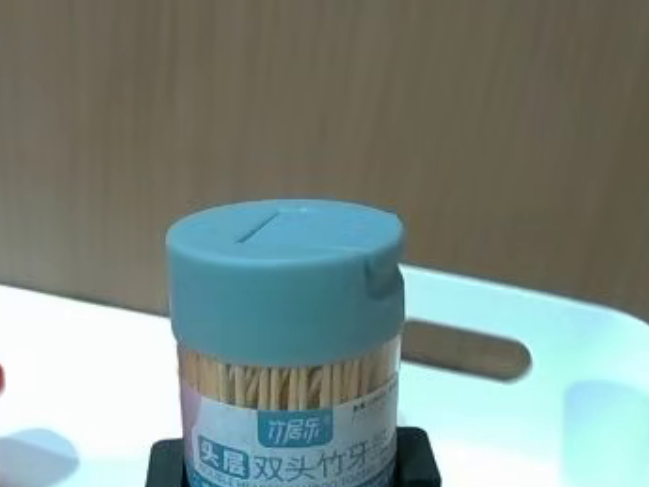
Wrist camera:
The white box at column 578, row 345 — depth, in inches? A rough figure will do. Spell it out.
Sixteen inches
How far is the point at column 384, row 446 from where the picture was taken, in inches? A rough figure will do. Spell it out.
Six inches
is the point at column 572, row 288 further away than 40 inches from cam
No
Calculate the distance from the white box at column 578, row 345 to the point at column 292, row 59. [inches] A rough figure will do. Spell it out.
Nine inches
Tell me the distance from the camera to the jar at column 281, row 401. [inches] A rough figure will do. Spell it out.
Five inches
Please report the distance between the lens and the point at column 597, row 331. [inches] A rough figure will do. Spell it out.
Fifteen inches
